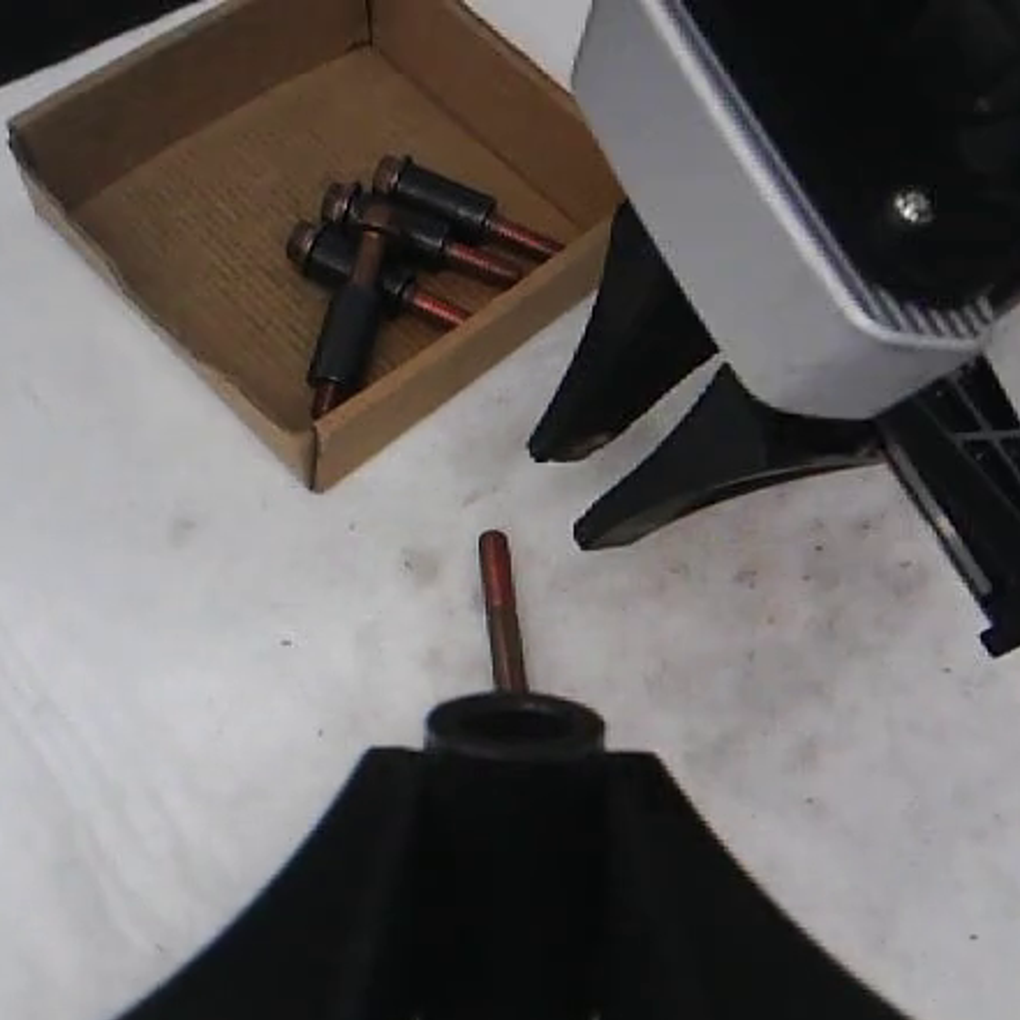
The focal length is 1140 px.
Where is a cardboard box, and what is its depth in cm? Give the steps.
Pixel: (176, 163)
Endpoints: (151, 321), (510, 48)
Size in the image = sqrt((510 - 151)^2 + (321 - 48)^2) = 451 px
Real size: about 16.1 cm
Depth = focal length * real size / size in the image = 1140 * 16.1 / 451 = 40.7 cm
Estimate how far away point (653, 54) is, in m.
0.148
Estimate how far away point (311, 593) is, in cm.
34.9
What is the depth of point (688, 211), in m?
0.154
